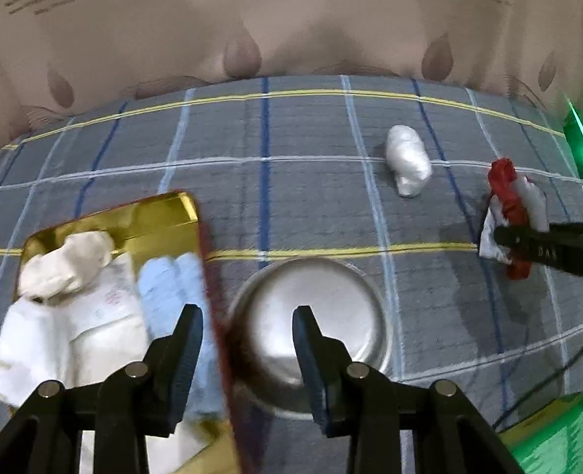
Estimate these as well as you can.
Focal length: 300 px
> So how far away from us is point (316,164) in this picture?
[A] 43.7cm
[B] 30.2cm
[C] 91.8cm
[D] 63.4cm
B
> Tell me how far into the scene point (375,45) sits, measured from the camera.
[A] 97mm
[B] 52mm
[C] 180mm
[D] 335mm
D
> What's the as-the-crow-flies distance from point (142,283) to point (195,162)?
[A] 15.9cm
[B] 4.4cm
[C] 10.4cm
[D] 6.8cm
A
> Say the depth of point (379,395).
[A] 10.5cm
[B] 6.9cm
B
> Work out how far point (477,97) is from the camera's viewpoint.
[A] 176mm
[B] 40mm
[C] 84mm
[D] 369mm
D
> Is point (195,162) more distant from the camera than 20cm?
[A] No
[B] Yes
B
